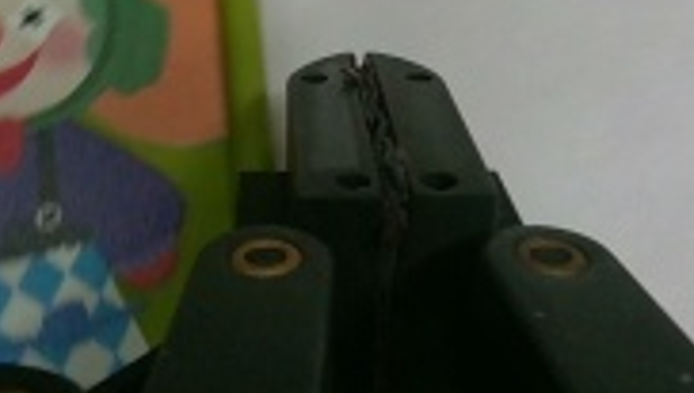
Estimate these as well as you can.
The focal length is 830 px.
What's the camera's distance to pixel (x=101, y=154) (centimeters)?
10.8 cm

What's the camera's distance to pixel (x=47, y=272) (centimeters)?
10.3 cm

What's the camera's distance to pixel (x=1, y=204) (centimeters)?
10.4 cm

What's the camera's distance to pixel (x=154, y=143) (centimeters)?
10.9 cm

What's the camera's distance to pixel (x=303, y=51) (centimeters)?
12.3 cm

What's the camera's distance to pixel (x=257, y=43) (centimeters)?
11.9 cm

